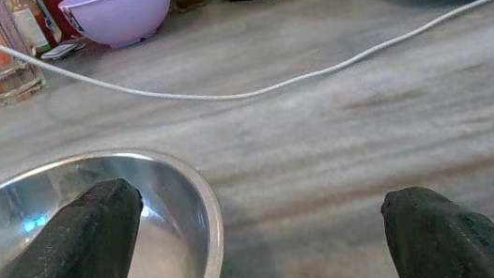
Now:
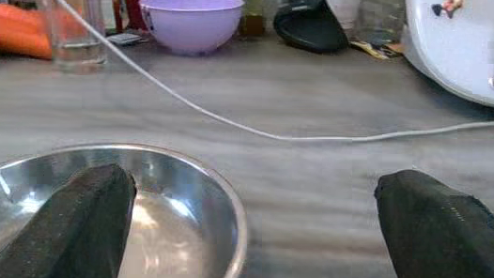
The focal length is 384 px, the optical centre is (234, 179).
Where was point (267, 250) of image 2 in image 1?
[260, 227]
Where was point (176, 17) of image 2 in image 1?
[102, 8]
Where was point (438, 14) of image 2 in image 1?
out of view
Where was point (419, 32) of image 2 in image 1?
out of view
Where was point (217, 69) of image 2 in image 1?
[162, 48]
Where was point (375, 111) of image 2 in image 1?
[341, 34]
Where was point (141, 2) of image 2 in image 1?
[60, 5]
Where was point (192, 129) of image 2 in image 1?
[148, 118]
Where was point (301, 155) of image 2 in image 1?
[272, 107]
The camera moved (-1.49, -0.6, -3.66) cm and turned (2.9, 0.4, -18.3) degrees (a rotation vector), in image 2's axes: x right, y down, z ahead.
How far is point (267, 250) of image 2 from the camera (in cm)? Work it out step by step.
Match in image 1: (260, 227)
Lens distortion: small
With the camera's turn undone = (260, 227) rotated by (-2.9, -0.4, 18.3) degrees = (238, 252)
Shift in x = 238 − 267 = -29 px
Pixels from centre = 238 − 234 = 4 px
Depth = (focal length × move right − pixels from centre × move ahead) ÷ shift = (384 × (-1.49) − 4 × (-3.66)) ÷ (-29) = (-572.16 − (-14.64)) ÷ (-29) = -557.52 ÷ (-29) = 19.2 cm
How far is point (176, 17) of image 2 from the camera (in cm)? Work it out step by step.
Match in image 1: (102, 8)
Lens distortion: small
With the camera's turn undone = (102, 8) rotated by (-2.9, -0.4, 18.3) degrees = (158, -2)
Shift in y = -2 − 17 = -19 px
Pixels from centre = -2 − 179 = -181 px
Depth = (focal length × move down − pixels from centre × move ahead) ÷ shift = (384 × (-0.6) − (-181) × (-3.66)) ÷ (-19) = (-230.4 − 662.46) ÷ (-19) = -892.86 ÷ (-19) = 47.0 cm
